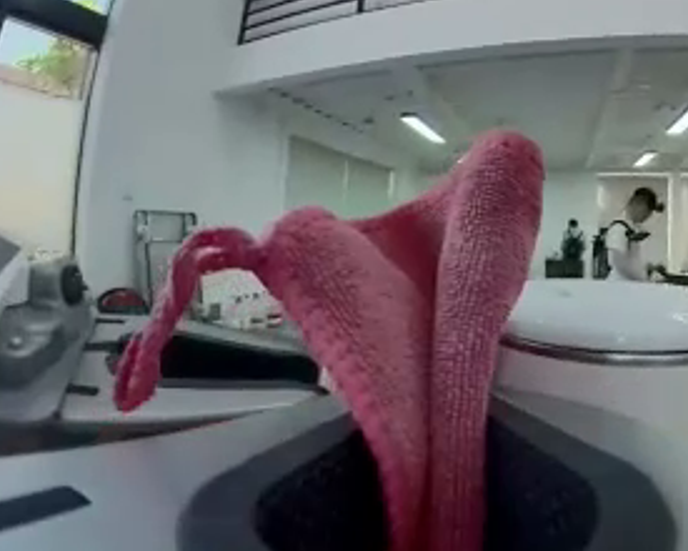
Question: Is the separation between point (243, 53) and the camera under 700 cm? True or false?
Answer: True.

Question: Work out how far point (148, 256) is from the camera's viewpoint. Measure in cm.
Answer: About 346.4 cm.

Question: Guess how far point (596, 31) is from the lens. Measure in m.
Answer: About 1.752 m.

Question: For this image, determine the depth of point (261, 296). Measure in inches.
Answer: About 187.8 in.

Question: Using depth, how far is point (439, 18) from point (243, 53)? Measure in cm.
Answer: About 213.9 cm.

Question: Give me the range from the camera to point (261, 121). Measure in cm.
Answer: About 444.1 cm.

